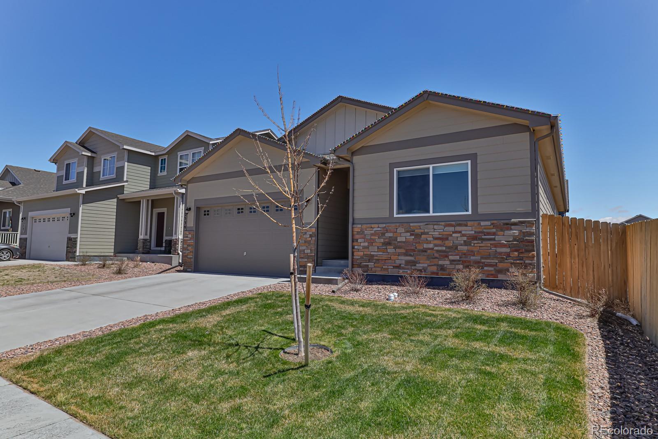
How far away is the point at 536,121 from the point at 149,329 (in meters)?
8.88

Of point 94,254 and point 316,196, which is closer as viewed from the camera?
point 316,196

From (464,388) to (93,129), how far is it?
82.0 ft

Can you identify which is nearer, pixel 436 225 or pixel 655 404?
pixel 655 404

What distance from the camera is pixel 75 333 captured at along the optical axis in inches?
227

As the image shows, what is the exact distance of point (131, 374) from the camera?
4.06m

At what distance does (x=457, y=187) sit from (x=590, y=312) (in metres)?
4.00

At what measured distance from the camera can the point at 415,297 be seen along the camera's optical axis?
25.6 ft

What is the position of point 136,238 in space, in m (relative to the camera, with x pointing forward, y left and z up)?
(20.55, 11.23, -1.10)

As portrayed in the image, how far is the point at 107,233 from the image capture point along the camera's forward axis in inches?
755

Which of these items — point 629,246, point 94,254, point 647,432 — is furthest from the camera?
point 94,254

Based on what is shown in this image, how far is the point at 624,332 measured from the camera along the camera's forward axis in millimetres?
5383

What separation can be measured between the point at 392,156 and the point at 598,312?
5.90 meters

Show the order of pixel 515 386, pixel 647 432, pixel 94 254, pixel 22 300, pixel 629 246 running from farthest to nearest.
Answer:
pixel 94 254, pixel 22 300, pixel 629 246, pixel 515 386, pixel 647 432

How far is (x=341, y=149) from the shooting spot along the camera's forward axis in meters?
10.5

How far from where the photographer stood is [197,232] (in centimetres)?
1384

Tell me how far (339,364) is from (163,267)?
13.0 m

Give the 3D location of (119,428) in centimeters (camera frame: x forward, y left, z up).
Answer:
(294, 174, -174)

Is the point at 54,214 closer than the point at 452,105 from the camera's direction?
No

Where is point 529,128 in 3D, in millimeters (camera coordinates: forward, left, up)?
(8180, -4661, 2109)

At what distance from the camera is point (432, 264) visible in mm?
9055

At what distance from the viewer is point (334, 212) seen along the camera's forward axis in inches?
482

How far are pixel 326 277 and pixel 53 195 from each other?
18.3 m
